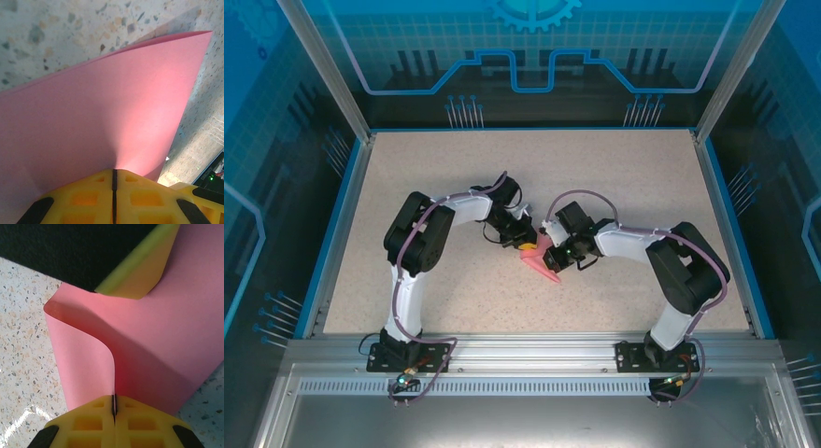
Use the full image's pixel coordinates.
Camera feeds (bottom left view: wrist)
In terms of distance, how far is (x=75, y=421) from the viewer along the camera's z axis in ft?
0.220

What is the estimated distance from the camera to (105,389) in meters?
0.104

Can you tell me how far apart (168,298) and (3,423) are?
15.4 centimetres

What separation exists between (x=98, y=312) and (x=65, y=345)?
30mm

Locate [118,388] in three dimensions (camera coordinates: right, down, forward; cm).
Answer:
(0.3, 2.9, 10.0)

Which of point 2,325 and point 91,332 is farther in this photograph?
point 2,325

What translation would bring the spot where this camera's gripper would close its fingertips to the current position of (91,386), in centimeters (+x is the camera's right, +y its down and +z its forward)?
(-1.4, -0.6, 1.4)

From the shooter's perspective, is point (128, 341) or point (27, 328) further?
point (27, 328)

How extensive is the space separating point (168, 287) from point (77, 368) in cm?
6.7

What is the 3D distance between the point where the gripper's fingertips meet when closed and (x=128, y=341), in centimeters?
3.4

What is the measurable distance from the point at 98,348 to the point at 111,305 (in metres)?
0.025

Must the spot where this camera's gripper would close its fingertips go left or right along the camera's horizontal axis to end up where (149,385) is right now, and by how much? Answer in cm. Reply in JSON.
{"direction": "right", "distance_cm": 1.7}

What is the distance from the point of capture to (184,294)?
84 mm

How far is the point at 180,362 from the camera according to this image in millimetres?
87

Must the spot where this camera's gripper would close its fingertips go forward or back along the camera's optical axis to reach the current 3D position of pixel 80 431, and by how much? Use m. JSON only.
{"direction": "back", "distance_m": 0.033}

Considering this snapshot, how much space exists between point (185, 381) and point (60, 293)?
0.284 ft

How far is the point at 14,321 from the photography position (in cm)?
13.3

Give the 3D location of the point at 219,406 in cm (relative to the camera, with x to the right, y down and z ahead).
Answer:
(5.0, 3.2, 8.3)

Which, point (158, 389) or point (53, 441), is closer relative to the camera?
point (53, 441)

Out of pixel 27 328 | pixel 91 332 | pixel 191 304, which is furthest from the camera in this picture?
pixel 27 328

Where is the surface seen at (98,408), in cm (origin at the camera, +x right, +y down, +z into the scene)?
(-0.6, 3.0, 7.6)

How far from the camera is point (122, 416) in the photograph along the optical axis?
0.228 feet

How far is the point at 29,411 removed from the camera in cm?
13.1

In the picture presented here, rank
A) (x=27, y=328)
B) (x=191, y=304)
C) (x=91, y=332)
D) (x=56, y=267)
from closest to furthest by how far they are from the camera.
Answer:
(x=56, y=267)
(x=191, y=304)
(x=91, y=332)
(x=27, y=328)

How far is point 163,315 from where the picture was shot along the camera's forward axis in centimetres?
8.9

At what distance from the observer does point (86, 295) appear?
10.5 cm
